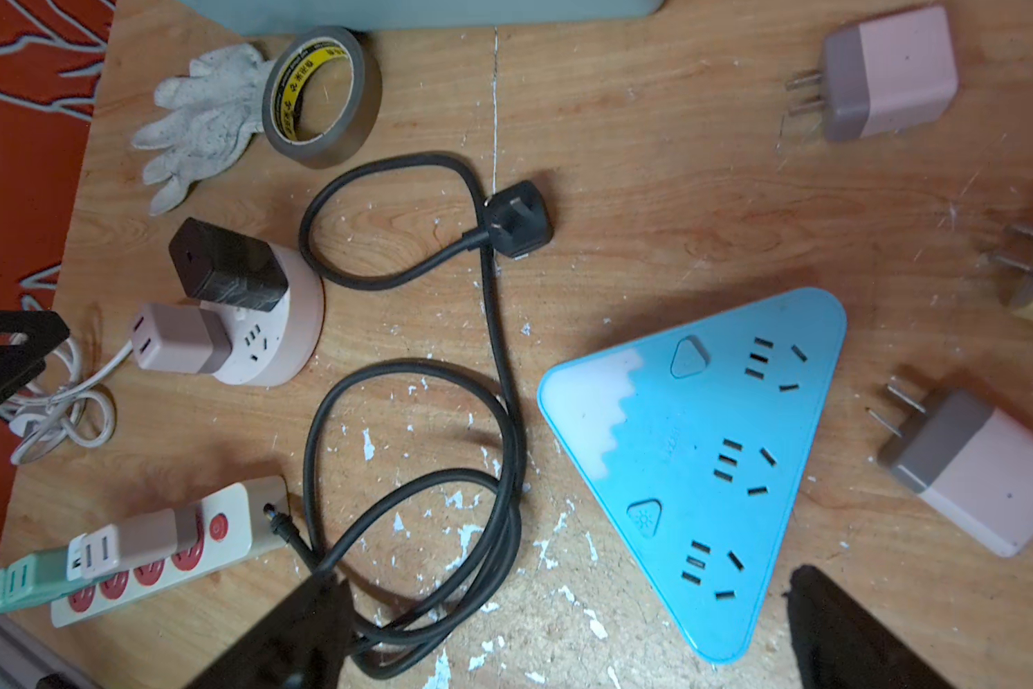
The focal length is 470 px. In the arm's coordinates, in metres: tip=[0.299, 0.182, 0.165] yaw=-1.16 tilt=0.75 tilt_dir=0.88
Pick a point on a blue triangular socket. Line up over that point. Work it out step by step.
Blue triangular socket: at (698, 454)
Spot straight below the gripper: (670, 505)
Error right in the image: about 0.012 m
Error up in the image: about 0.020 m
Image right, in the arm's axes = (cos(yaw), sin(yaw)) = (cos(-1.16), sin(-1.16)) = (0.399, -0.917)
Image up, in the arm's axes = (-sin(yaw), cos(yaw)) = (0.917, 0.399)
Move = error right * image right + error up * image up = 0.012 * (0.399, -0.917) + 0.020 * (0.917, 0.399) = (0.023, -0.003) m
New position = tip + move = (0.299, 0.182) + (0.023, -0.003) = (0.322, 0.179) m
Length of the move = sqrt(0.023^2 + (-0.003)^2) = 0.023 m
Already lined up (within 0.02 m)? 0.023 >= 0.02, so no
